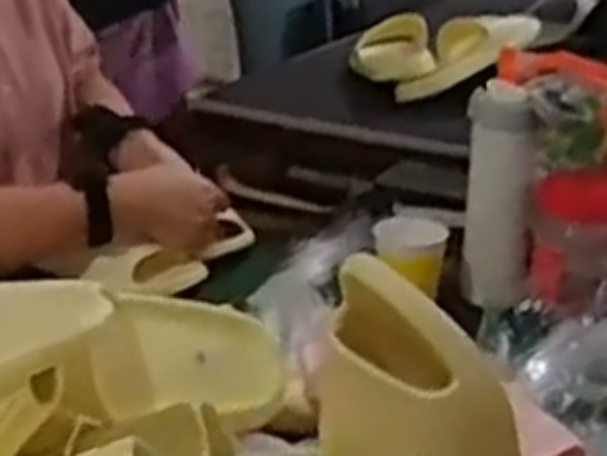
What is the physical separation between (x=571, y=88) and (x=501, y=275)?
213 millimetres

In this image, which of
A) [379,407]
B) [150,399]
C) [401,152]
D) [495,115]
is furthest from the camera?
[401,152]

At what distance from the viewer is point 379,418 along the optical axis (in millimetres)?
655

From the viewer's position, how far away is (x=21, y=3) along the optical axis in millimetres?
1521

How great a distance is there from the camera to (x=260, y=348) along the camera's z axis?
2.800ft

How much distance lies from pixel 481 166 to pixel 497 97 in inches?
3.25

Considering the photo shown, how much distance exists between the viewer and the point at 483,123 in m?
1.28

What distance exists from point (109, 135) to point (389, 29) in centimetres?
51.4

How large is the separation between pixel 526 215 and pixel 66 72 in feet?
2.04

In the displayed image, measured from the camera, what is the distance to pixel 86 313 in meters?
0.66

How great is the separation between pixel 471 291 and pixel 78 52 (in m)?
0.62

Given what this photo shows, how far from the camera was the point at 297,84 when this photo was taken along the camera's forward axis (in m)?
2.27

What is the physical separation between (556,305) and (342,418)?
0.63 metres

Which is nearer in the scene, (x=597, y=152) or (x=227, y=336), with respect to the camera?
(x=227, y=336)

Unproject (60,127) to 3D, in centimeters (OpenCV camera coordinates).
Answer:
(-30.2, -12.4, 155.9)

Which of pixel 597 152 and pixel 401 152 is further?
pixel 401 152

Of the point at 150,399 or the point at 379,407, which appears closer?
the point at 379,407

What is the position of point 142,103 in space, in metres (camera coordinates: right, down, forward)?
(-0.268, -0.207, 2.093)

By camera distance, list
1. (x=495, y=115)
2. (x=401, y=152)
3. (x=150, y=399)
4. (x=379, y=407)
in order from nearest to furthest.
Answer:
1. (x=379, y=407)
2. (x=150, y=399)
3. (x=495, y=115)
4. (x=401, y=152)

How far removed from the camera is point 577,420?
1072mm

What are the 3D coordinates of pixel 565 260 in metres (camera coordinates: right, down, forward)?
(0.257, 0.032, 1.254)

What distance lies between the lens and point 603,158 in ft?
4.41

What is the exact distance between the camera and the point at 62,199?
1.29 m
